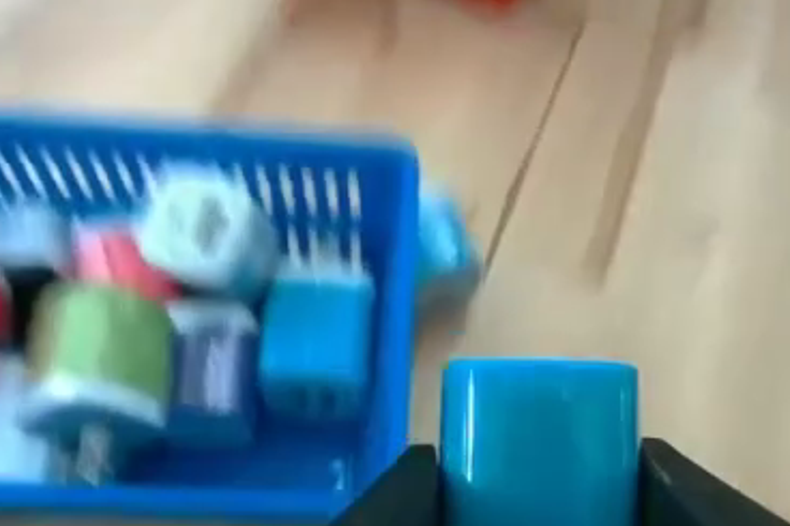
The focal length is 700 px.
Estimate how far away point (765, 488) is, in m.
0.232
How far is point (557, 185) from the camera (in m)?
0.284
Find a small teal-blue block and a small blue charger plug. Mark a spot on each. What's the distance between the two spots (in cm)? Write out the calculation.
Small teal-blue block: at (316, 325), depth: about 20.5 cm
Small blue charger plug: at (539, 415), depth: about 9.1 cm
Offset across the image: about 5.7 cm
Depth offset = 20.5 - 9.1 = 11.4 cm
Total distance = sqrt(offset across the image^2 + depth offset^2) = sqrt(5.7^2 + 11.4^2) = 12.7 cm
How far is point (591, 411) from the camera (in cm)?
9.1
